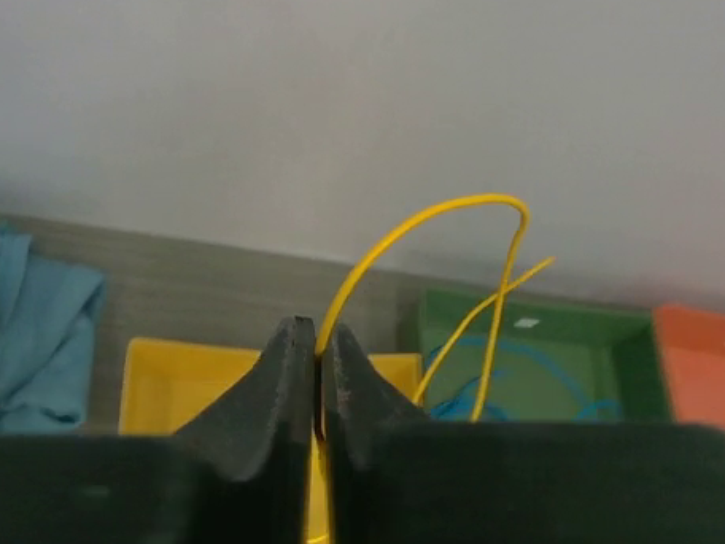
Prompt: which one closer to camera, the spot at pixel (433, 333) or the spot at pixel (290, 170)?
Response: the spot at pixel (290, 170)

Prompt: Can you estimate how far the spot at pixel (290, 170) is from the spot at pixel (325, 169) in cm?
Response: 2.3 cm

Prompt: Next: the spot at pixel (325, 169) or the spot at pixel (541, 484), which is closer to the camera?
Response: the spot at pixel (541, 484)

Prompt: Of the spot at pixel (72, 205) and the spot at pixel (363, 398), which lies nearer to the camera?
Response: the spot at pixel (363, 398)

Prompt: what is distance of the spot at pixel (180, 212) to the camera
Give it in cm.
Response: 44.7 cm

